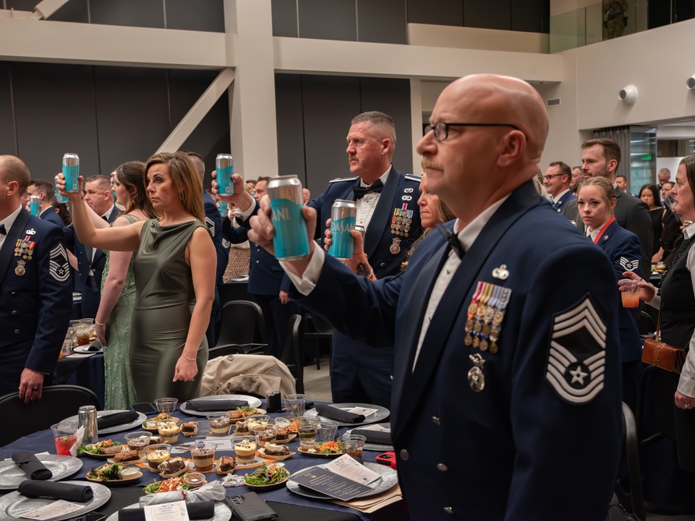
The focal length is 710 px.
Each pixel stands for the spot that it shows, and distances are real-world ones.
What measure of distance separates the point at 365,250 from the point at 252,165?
781 cm

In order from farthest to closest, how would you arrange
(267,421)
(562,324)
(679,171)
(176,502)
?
1. (679,171)
2. (267,421)
3. (176,502)
4. (562,324)

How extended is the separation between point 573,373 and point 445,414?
0.28 meters

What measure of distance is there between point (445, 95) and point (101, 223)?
332 centimetres

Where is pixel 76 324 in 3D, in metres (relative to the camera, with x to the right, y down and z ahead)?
(-1.72, 0.40, 4.46)

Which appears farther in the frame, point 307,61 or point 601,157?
point 307,61

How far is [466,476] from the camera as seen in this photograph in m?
1.38

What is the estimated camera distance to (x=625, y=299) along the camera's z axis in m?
3.40

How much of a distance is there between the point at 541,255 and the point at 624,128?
44.5 ft

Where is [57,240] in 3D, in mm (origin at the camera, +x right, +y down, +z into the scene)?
(-1502, -103, 3634)

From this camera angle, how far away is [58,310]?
3.56m

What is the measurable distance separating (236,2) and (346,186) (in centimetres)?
806

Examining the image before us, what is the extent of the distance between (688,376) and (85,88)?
957 centimetres

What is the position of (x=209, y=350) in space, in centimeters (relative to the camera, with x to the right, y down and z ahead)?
(-79, 51, 402)

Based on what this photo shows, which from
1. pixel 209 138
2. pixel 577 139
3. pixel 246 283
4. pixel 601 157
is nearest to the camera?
pixel 601 157

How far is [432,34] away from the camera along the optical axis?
13.4 metres

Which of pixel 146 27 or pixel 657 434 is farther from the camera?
pixel 146 27

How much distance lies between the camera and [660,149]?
16.7 meters

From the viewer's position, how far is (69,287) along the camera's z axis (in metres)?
3.62

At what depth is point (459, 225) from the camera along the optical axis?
1550mm

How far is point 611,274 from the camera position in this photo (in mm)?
1298

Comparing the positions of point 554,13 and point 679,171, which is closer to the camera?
point 679,171

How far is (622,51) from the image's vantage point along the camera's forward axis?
13348mm
